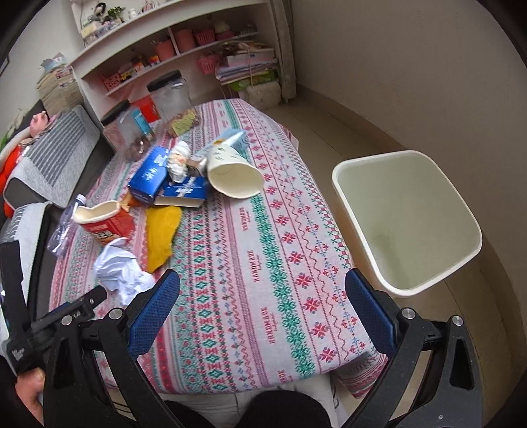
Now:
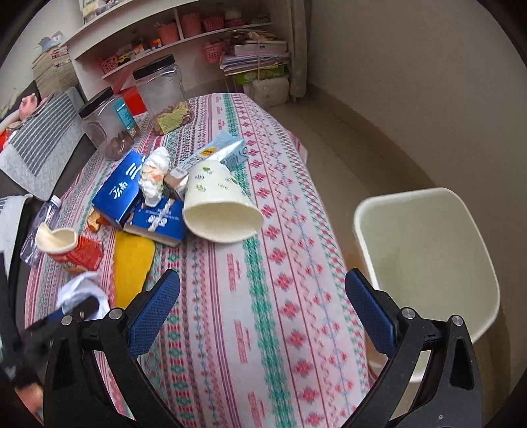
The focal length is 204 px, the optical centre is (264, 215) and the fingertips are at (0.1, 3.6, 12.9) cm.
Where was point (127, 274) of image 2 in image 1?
[159, 236]
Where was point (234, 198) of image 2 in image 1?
[243, 162]
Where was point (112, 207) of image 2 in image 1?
[145, 186]
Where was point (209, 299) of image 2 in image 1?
[228, 239]
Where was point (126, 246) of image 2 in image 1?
[157, 215]
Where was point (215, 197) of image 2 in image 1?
[229, 161]
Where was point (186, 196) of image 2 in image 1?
[208, 165]
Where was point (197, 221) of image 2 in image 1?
[217, 180]
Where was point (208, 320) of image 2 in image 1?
[227, 253]
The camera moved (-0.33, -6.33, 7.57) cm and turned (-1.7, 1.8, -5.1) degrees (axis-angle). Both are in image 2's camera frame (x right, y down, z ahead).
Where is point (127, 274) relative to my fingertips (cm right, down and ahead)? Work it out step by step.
In image 1: (159, 236)
Lens distortion: too large to triangulate
Depth ≈ 18.1 cm
Right of the camera ≈ -15.1 cm
Down from the camera ≈ 6.6 cm
Offset = (right, down, depth) - fingertips = (-15.1, 6.6, 18.1) - (0.1, 3.6, 12.9) = (-15.2, 3.0, 5.2) cm
If I closed now, would that point be between the fingertips? no
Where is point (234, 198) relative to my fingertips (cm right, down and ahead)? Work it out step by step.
In image 1: (243, 162)
Lens distortion: small
Without the rotation = (243, 162) rotated by (1.7, -1.8, 5.1) degrees = (241, 153)
Parallax in y = 153 - 198 = -45 px
Pixels from centre = 153 - 215 = -62 px
Depth = (focal length · move down - pixels from centre · move ahead) / parallax = (204 · (-6.33) - (-62) · 7.57) / (-45) = (-1291.32 - (-469.34)) / (-45) = -821.98 / (-45) = 18.3 cm
Right of the camera = (x - centre x) · depth / focal length = (234 - 264) · 18.3 / 204 = -2.7 cm
Down from the camera = (y - centre y) · depth / focal length = (198 - 215) · 18.3 / 204 = -1.5 cm
Offset = (right, down, depth) - fingertips = (-2.7, -1.5, 18.3) - (0.1, 3.6, 12.9) = (-2.8, -5.1, 5.4) cm
If I closed now, would that point be between the fingertips? no
